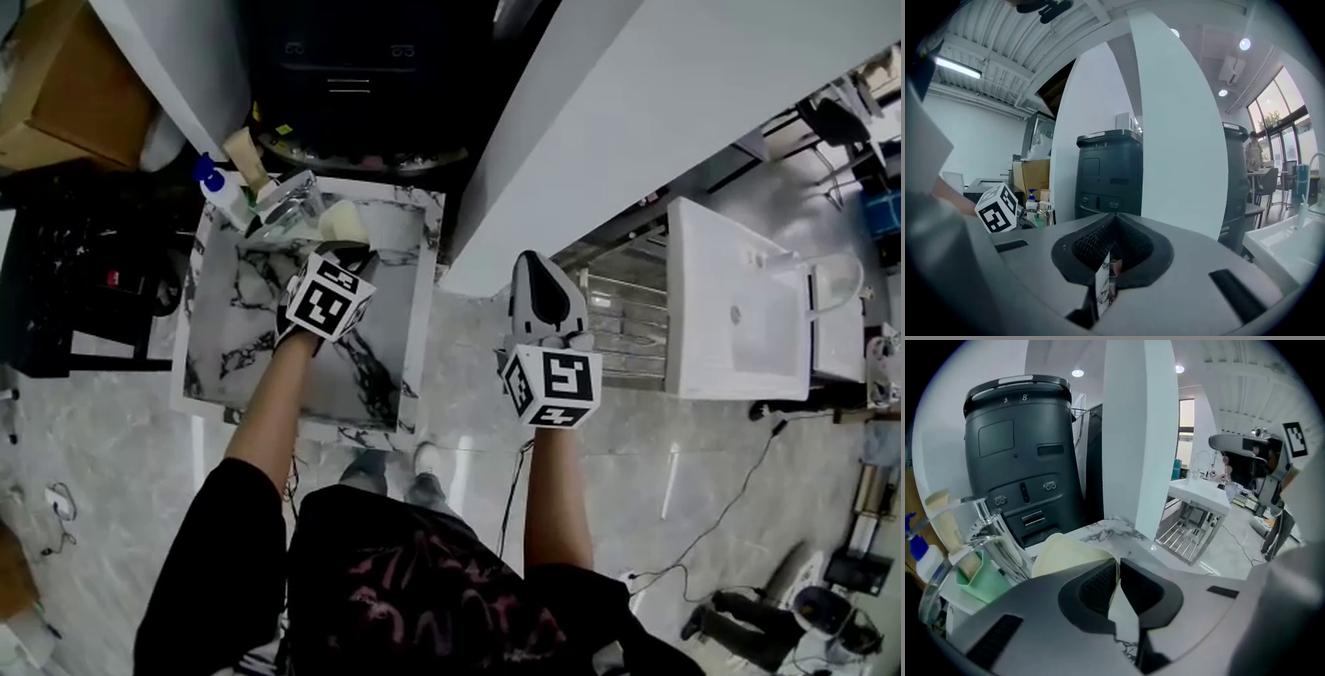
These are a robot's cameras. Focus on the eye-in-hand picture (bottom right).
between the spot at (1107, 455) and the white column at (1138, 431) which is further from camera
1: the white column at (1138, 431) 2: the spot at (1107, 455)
2
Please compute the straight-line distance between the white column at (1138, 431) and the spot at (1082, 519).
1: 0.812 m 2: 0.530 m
2
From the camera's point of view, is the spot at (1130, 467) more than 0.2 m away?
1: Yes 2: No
1
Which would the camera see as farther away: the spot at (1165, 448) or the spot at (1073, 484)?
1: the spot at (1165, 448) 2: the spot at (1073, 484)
2
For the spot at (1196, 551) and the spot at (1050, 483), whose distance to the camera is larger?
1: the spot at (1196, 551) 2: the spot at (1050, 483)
1
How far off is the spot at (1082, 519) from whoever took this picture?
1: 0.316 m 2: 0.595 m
2
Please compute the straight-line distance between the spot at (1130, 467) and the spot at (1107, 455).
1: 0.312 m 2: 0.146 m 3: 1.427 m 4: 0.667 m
2
